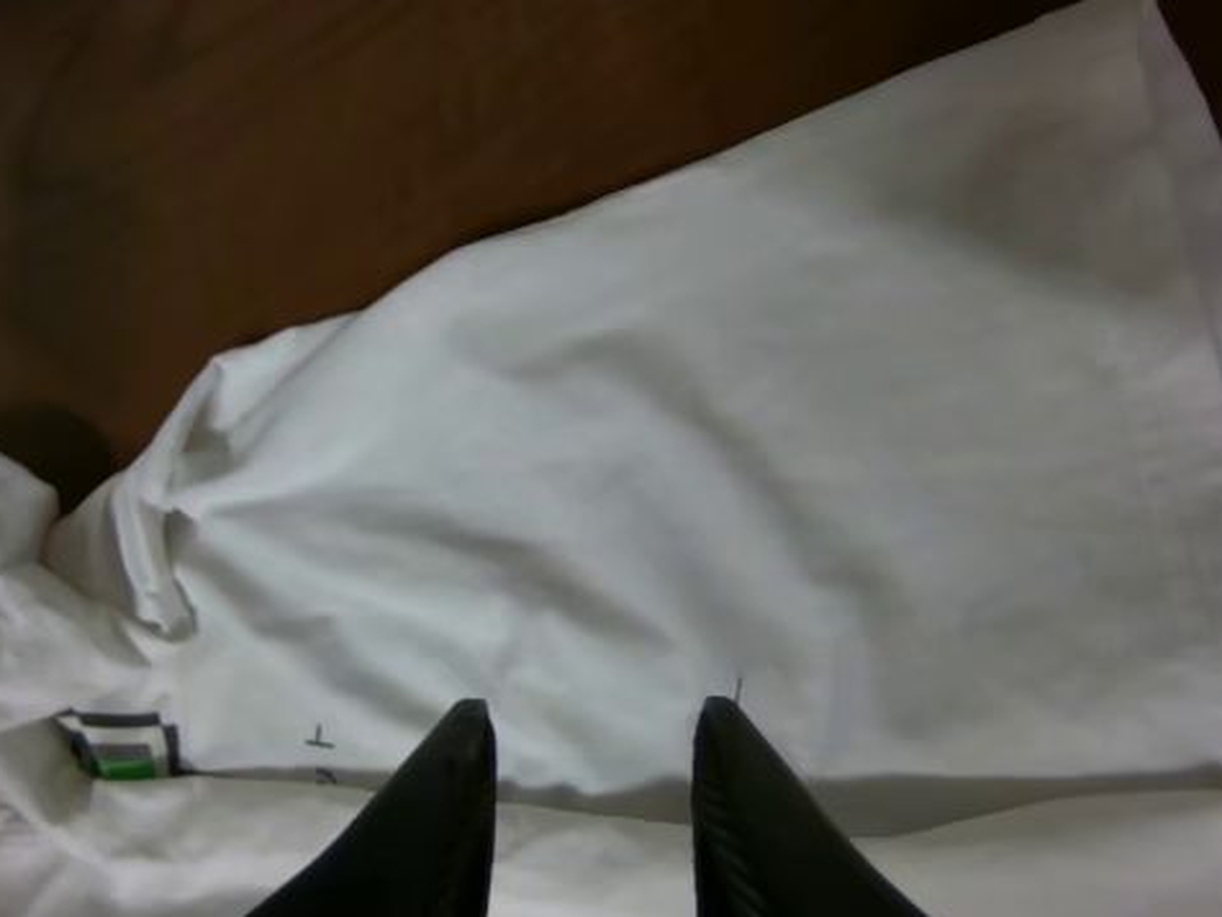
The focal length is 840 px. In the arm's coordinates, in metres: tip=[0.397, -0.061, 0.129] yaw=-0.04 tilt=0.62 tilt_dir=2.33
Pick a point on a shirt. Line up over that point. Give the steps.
Shirt: pixel (812, 440)
Going straight down, the gripper lands at: (836, 589)
Offset right in the image ≈ -0.008 m
Offset up in the image ≈ 0.039 m
Image right, in the arm's axes = (cos(yaw), sin(yaw)) = (cos(-0.04), sin(-0.04)) = (0.999, -0.040)
Image up, in the arm's axes = (-sin(yaw), cos(yaw)) = (0.040, 0.999)
Move = offset right * image right + offset up * image up = -0.008 * (0.999, -0.040) + 0.039 * (0.040, 0.999) = (-0.006, 0.039) m
Target = tip + move = (0.397, -0.061) + (-0.006, 0.039) = (0.391, -0.022) m
Length of the move = sqrt((-0.006)^2 + 0.039^2) = 0.039 m
Lined up to begin with (within 0.02 m)? 0.039 >= 0.02, so no
